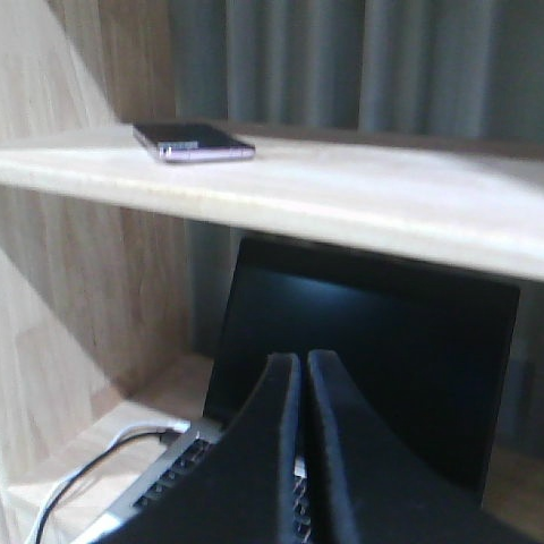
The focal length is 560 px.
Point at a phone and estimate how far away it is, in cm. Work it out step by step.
Pixel: (171, 142)
Opposite edges: (142, 142), (247, 142)
Span in pixels = 247 - 142 = 105 px
True span ≈ 8.6 cm
Distance = focal length * true span / span in pixels = 560 * 8.6 / 105 = 45.9 cm
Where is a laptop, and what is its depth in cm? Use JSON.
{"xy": [423, 329], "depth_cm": 54.8}
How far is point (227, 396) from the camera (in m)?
0.628
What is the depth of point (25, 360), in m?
0.549
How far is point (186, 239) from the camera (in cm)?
75.4
